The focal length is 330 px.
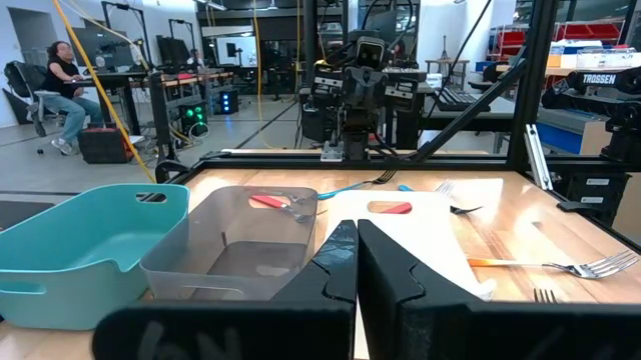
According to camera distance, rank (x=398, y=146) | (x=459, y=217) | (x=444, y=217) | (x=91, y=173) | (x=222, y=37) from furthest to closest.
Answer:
(x=222, y=37) > (x=91, y=173) > (x=398, y=146) > (x=459, y=217) > (x=444, y=217)

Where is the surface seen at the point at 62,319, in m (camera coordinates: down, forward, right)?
(0.125, 0.295, -0.239)

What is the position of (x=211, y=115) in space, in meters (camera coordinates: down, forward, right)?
(-1.203, 5.754, -1.969)

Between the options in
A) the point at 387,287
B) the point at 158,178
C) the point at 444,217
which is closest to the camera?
the point at 387,287

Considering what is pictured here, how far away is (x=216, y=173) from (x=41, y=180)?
355.8 cm

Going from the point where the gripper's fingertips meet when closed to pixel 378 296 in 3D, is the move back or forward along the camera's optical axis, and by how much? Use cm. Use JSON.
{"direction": "back", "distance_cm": 3.2}

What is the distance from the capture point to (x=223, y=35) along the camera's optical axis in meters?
5.284

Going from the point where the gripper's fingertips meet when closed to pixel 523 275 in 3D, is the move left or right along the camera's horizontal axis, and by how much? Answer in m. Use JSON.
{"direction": "right", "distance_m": 0.227}

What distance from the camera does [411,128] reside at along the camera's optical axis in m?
1.092

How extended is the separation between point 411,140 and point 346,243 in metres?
1.076

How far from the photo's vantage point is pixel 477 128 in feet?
3.447

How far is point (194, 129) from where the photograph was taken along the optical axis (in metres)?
4.823

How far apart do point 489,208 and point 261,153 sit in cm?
53.6

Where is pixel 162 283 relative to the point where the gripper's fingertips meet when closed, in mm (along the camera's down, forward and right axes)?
(63, 155, -141)

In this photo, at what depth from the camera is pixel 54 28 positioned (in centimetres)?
514.6

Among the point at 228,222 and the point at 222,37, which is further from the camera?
the point at 222,37

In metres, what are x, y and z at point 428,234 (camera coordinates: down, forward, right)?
(0.060, 0.382, 0.124)

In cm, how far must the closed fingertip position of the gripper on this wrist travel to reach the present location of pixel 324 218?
41.9

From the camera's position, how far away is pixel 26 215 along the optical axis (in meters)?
2.477

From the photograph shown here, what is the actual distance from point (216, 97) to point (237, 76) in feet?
1.693

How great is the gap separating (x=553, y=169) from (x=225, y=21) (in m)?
5.634

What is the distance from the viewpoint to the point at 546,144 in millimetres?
2497

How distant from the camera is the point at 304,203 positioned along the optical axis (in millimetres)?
433

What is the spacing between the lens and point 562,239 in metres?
0.452

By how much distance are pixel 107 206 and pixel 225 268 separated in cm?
20.4

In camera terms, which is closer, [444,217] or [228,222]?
[444,217]

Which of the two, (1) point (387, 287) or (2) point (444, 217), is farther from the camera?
(2) point (444, 217)
